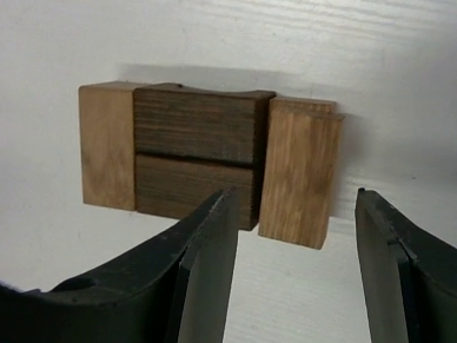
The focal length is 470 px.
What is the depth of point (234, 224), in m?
0.155
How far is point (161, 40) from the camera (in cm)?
23.4
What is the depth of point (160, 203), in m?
0.218
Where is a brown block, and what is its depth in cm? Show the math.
Location: (106, 118)
Endpoints: (104, 205), (109, 83)
Size in pixels = √((109 − 104)² + (205 − 83)²) = 122 px
True size ≈ 6.0 cm
Distance = focal length × true size ÷ size in pixels = 470 × 6.0 ÷ 122 = 23.1 cm
